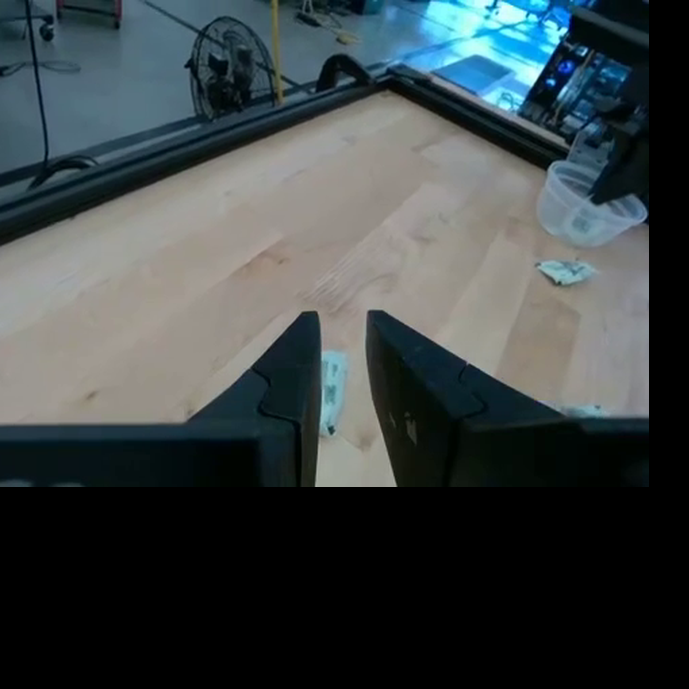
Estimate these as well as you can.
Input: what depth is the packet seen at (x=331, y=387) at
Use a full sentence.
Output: From the lens, the packet seen at (x=331, y=387) is about 261 mm away.
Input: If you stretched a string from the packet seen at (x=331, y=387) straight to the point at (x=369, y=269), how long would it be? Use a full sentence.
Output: Going straight from the packet seen at (x=331, y=387) to the point at (x=369, y=269) covers 121 mm.
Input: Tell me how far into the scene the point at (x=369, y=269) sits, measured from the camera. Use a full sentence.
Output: The image puts the point at (x=369, y=269) at a depth of 358 mm.
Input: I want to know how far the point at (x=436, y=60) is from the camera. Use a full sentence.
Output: Along the camera's viewing axis, the point at (x=436, y=60) is 4102 mm out.
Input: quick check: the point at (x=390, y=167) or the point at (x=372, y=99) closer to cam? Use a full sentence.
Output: Of the point at (x=390, y=167) and the point at (x=372, y=99), nearest the camera position is the point at (x=390, y=167).
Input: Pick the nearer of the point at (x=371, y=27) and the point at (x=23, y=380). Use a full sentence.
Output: Checking the point at (x=371, y=27) against the point at (x=23, y=380), the one with less depth is the point at (x=23, y=380).
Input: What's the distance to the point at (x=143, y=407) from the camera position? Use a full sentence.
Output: The z-distance from the camera to the point at (x=143, y=407) is 221 mm.
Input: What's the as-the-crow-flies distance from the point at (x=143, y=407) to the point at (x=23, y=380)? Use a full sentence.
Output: Going straight from the point at (x=143, y=407) to the point at (x=23, y=380) covers 62 mm.
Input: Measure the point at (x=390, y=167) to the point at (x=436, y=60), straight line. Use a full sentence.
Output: From the point at (x=390, y=167) to the point at (x=436, y=60) it is 4053 mm.
